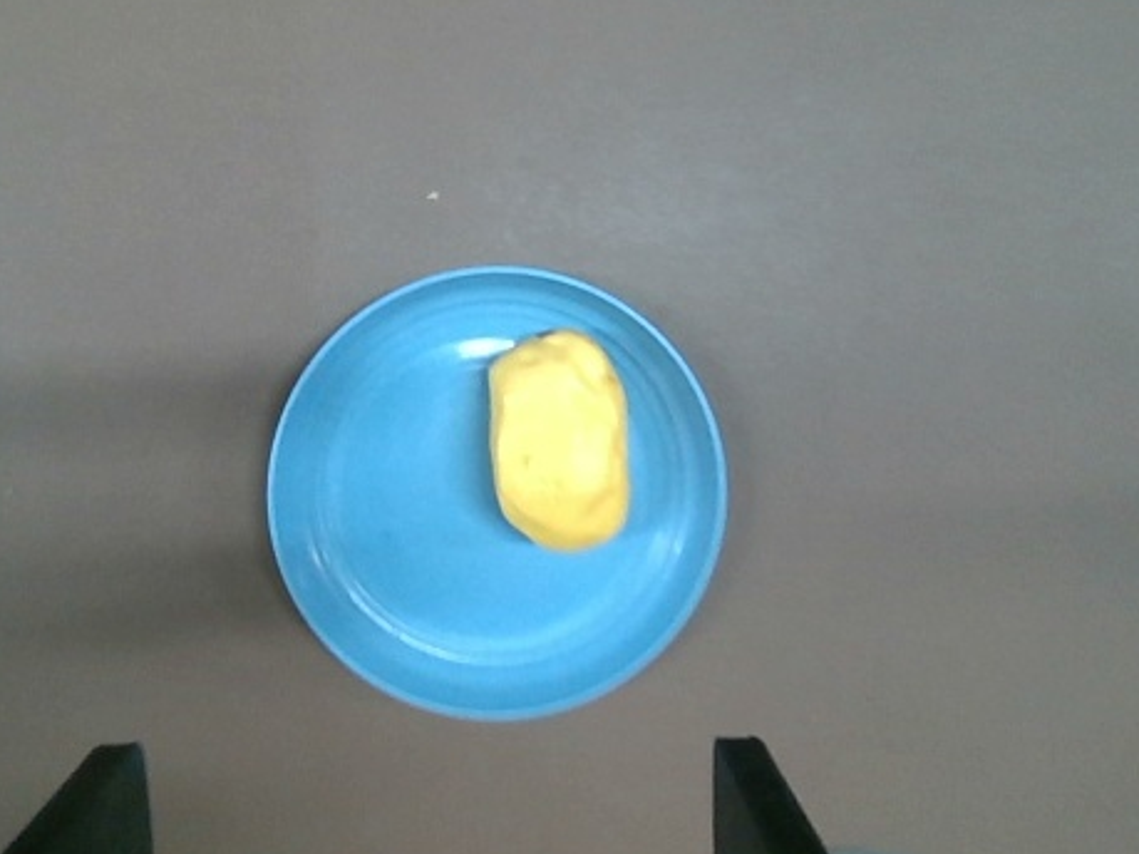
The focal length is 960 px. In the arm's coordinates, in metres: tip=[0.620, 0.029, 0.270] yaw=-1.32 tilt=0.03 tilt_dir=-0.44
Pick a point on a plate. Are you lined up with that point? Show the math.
Plate: pixel (403, 530)
Spot straight below the gripper: (452, 489)
Error right in the image ≈ -0.023 m
Error up in the image ≈ -0.018 m
Image right, in the arm's axes = (cos(yaw), sin(yaw)) = (cos(-1.32), sin(-1.32)) = (0.248, -0.969)
Image up, in the arm's axes = (-sin(yaw), cos(yaw)) = (0.969, 0.248)
Move = error right × image right + error up × image up = -0.023 × (0.248, -0.969) + (-0.018) × (0.969, 0.248) = (-0.023, 0.018) m
Goal = tip + move = (0.620, 0.029) + (-0.023, 0.018) = (0.597, 0.047) m
Length of the move = √((-0.023)² + 0.018²) = 0.029 m
Lined up (within 0.02 m)? 0.029 ≥ 0.02, so no
